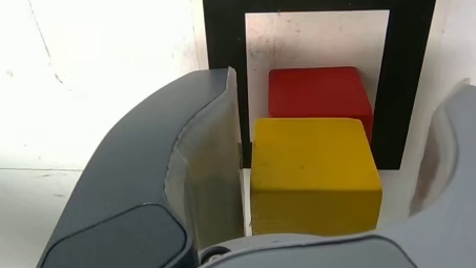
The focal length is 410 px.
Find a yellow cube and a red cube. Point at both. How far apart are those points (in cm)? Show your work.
Yellow cube: at (314, 178), depth ≈ 12.9 cm
Red cube: at (331, 91), depth ≈ 17.3 cm
Gap in the image plane ≈ 3.3 cm
Depth gap = 17.3 - 12.9 = 4.4 cm
Distance = sqrt(gap in the image plane^2 + depth gap^2) = sqrt(3.3^2 + 4.4^2) = 5.5 cm
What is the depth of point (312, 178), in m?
0.129
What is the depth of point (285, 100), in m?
0.170
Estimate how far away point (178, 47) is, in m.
0.191
